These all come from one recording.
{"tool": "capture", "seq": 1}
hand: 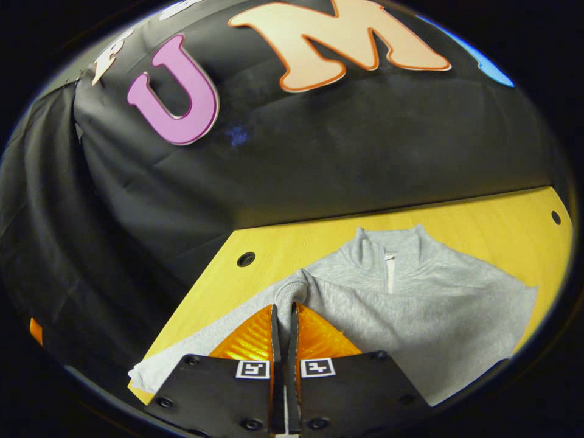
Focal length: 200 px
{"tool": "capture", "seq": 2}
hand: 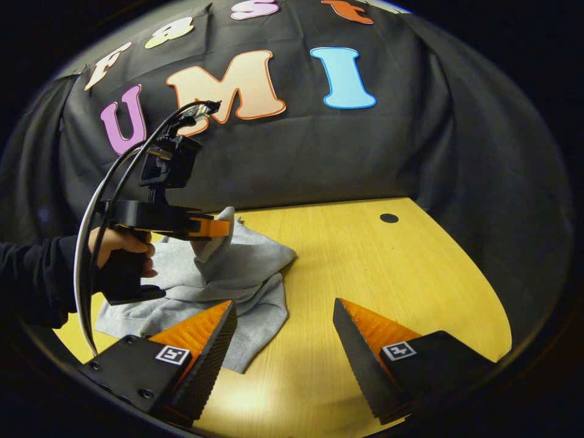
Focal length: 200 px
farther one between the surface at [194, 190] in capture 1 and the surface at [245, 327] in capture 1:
the surface at [194, 190] in capture 1
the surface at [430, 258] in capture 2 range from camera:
32 centimeters
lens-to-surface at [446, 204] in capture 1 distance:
34 centimeters
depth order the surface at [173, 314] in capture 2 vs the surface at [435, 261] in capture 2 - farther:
the surface at [435, 261] in capture 2
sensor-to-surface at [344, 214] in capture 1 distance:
46 centimeters
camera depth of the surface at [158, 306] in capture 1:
63 centimeters
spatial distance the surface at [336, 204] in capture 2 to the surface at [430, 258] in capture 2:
36 centimeters
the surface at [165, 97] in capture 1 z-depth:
30 centimeters
